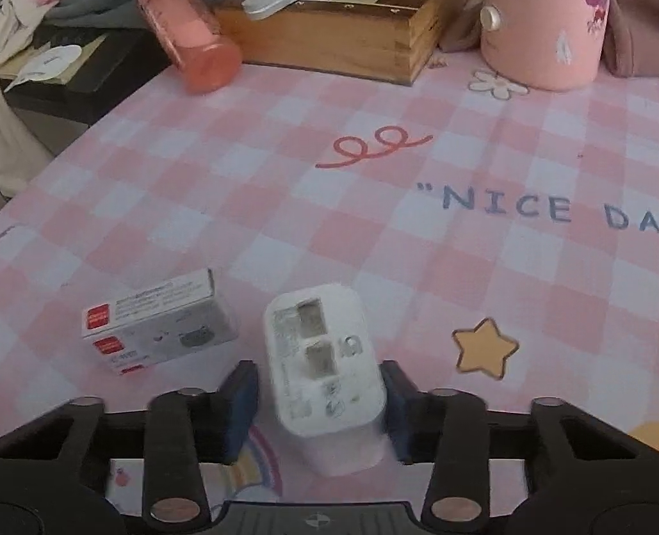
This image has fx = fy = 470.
[request] is the point at <536, 361> more distant from the lens than the white plug charger located at <325, 375>
[reply] yes
[request] Work out how far the point at <512, 65> is from the camera's viewpoint.
[reply] Roughly 26.8 centimetres from the viewpoint.
[request] Which lies at the greater depth: the point at <523, 146> or the point at <307, 419>?
[reply] The point at <523, 146>.
